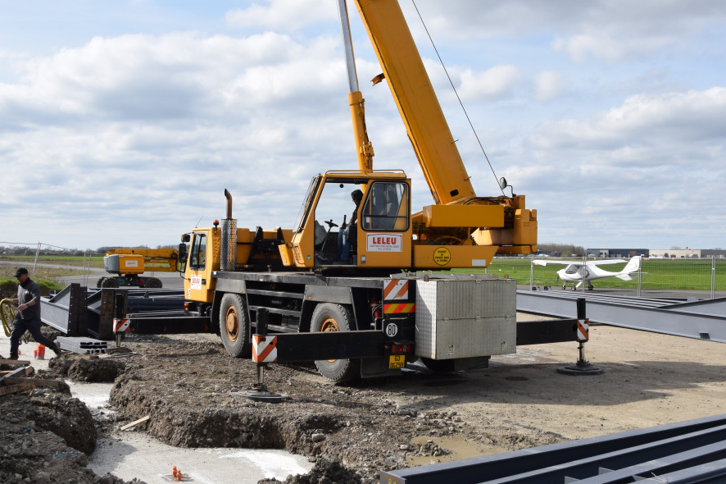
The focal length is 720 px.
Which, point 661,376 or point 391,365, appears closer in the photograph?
point 391,365

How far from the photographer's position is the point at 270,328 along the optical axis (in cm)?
1141

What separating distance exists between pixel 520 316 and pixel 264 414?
47.3ft

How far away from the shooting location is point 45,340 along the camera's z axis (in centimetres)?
1182

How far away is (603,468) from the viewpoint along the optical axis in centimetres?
426

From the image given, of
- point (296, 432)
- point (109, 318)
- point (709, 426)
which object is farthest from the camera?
point (109, 318)

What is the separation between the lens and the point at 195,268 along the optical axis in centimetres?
1296

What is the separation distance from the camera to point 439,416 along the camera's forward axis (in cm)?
754

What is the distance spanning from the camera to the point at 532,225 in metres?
10.7

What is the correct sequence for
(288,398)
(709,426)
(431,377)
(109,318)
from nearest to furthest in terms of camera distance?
(709,426), (288,398), (431,377), (109,318)

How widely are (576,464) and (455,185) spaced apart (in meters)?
7.13

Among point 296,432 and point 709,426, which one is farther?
point 296,432

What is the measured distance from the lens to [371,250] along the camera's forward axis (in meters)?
9.76

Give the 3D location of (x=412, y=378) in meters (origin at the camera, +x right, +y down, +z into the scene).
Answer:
(0.69, 1.89, 10.06)

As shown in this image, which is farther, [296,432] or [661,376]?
[661,376]

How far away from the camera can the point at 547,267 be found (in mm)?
57397

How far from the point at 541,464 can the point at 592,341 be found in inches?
408

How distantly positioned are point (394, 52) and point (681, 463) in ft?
26.7

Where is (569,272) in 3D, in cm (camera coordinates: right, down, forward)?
(813, 121, 2842)

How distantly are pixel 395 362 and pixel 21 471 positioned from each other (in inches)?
180

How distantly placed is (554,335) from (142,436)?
5.69m

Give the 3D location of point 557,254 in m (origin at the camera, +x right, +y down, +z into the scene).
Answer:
(16.98, 1.10, 62.83)

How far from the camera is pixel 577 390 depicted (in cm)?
930
